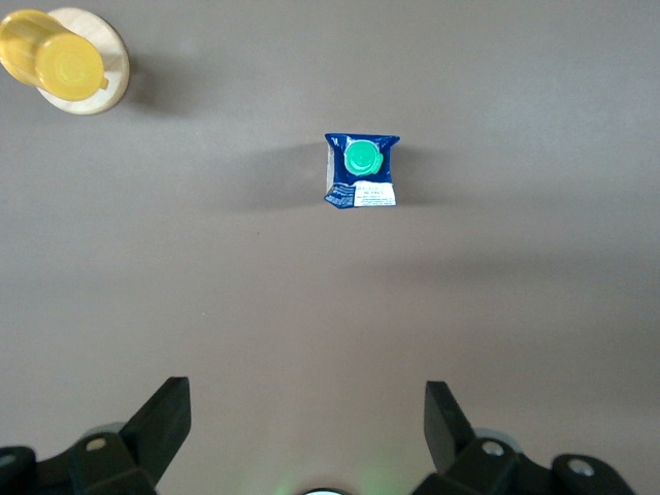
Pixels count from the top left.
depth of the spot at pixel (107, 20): 0.523 m
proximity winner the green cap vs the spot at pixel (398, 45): The green cap
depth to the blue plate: No blue plate visible
